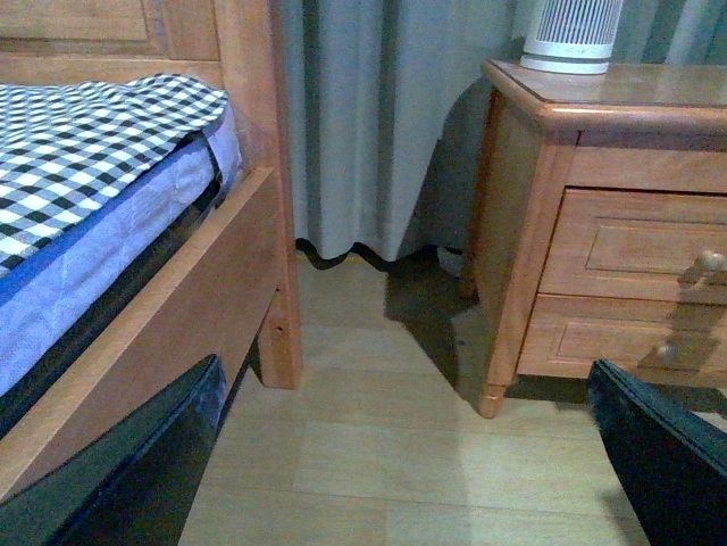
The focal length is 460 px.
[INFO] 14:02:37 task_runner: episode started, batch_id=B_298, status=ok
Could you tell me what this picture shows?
It shows part of a bedroom, with a wooden bed on the left, a wooden nightstand on the right and a grey-blue curtain behind them.
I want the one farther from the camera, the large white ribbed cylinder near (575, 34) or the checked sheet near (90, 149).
the large white ribbed cylinder
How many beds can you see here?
There is one bed in view.
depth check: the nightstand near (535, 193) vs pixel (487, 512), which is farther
pixel (487, 512)
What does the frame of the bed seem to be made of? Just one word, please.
Wood
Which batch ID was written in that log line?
The batch ID in the log line is B_298.
